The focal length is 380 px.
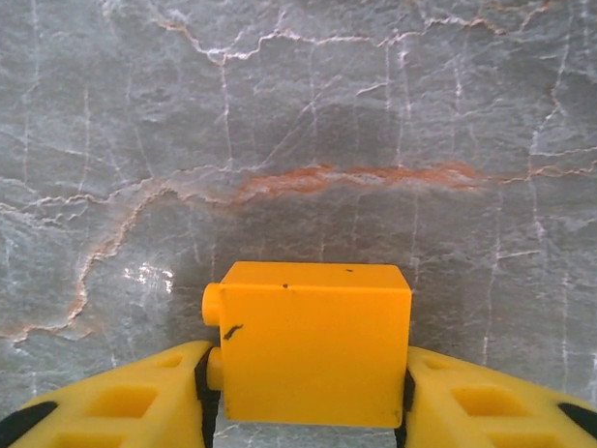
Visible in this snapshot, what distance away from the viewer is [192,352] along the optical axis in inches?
3.30

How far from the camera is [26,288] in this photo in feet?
0.314

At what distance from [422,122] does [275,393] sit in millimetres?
66

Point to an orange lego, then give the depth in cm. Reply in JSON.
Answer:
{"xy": [315, 343], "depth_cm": 7.6}

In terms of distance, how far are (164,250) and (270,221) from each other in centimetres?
2.7

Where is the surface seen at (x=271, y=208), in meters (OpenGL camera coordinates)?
(-0.006, 0.004, -0.087)

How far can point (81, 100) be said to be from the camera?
0.085 meters

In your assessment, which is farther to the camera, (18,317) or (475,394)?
(18,317)

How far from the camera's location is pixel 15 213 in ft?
0.301

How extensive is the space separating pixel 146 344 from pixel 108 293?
0.053ft

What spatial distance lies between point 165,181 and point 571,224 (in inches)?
3.66

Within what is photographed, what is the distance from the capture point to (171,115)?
0.277ft

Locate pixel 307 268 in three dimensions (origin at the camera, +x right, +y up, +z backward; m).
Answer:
(0.002, -0.010, -0.085)

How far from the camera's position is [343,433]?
98 millimetres

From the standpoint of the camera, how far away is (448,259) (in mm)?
87

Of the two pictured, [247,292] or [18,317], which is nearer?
[247,292]

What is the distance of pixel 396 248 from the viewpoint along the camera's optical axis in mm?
87
